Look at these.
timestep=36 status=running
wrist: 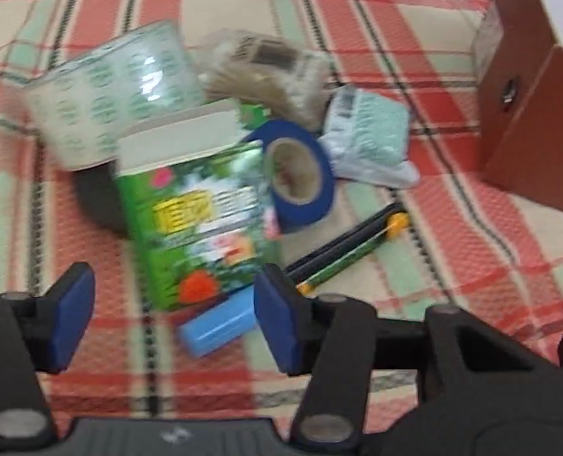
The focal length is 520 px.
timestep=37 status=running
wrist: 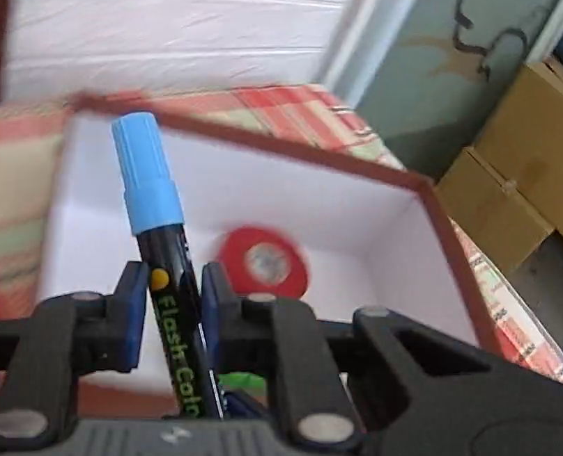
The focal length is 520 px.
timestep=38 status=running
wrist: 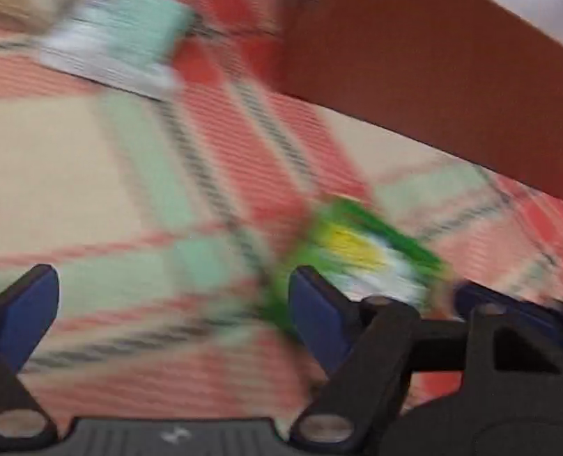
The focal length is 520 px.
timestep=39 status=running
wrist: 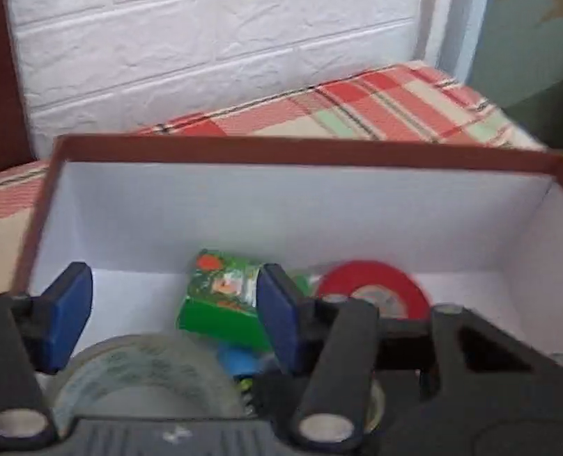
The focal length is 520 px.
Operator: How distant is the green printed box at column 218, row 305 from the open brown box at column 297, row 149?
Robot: Approximately 0.081 m.
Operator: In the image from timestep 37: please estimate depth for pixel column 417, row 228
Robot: That's 0.402 m.
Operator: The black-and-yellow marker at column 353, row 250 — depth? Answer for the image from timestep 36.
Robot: Maybe 0.246 m.
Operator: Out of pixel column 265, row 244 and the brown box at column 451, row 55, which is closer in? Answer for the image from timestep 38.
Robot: It looks like pixel column 265, row 244 is nearer.
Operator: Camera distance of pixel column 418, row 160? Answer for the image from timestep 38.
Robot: Roughly 0.292 m.
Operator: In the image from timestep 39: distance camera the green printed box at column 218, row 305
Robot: It's roughly 0.237 m from the lens.
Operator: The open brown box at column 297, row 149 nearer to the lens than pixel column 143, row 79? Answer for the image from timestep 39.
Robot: Yes
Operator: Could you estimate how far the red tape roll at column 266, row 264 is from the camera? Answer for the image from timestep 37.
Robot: 0.379 m or so.
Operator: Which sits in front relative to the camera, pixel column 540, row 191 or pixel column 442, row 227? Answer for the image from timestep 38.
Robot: Pixel column 442, row 227 sits closer.
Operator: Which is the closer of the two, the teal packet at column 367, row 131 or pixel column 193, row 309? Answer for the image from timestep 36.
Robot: pixel column 193, row 309
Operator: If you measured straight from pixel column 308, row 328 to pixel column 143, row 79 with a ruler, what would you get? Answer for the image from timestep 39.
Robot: Around 0.353 m, point to point.
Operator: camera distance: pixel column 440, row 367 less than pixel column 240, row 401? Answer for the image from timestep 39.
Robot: Yes
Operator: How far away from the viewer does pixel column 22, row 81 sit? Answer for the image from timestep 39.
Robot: The depth is 0.319 m.
